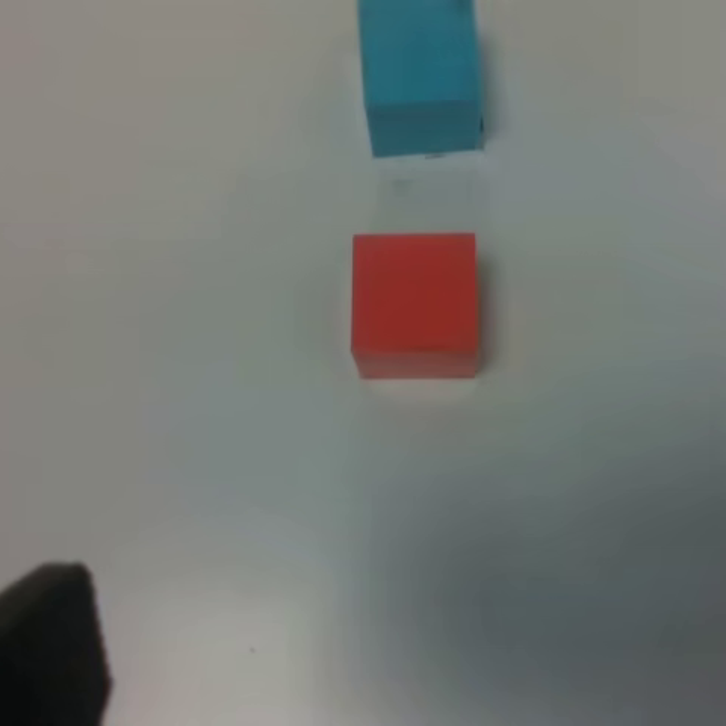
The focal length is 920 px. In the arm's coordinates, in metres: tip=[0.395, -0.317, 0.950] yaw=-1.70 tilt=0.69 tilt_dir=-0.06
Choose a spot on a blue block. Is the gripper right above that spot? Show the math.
Blue block: pixel (421, 49)
Where the gripper would land: (452, 625)
Offset right in the image ≈ -0.009 m
Offset up in the image ≈ 0.188 m
Image right, in the arm's axes = (cos(yaw), sin(yaw)) = (cos(-1.70), sin(-1.70)) = (-0.129, -0.992)
Image up, in the arm's axes = (-sin(yaw), cos(yaw)) = (0.992, -0.129)
Move = offset right × image right + offset up × image up = -0.009 × (-0.129, -0.992) + 0.188 × (0.992, -0.129) = (0.188, -0.015) m
Target = tip + move = (0.395, -0.317) + (0.188, -0.015) = (0.583, -0.332) m
Length of the move = √(0.188² + (-0.015)²) = 0.189 m
Lined up (within 0.02 m)? 0.189 ≥ 0.02, so no
